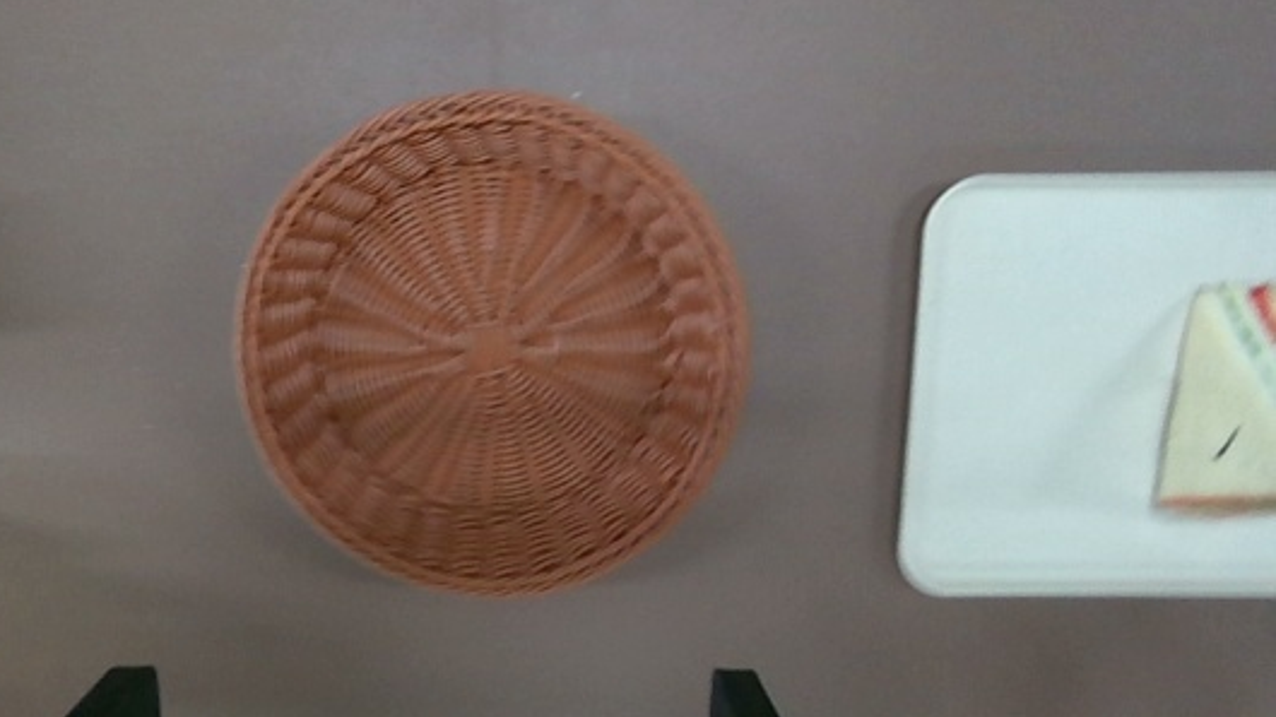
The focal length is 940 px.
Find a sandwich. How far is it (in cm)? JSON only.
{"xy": [1219, 410], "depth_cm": 58.2}
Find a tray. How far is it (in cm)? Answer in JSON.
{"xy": [1034, 395], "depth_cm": 58.5}
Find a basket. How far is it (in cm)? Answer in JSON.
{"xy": [487, 340], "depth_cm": 57.6}
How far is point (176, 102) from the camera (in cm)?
56.6
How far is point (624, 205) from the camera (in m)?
0.543
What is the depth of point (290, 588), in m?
0.627
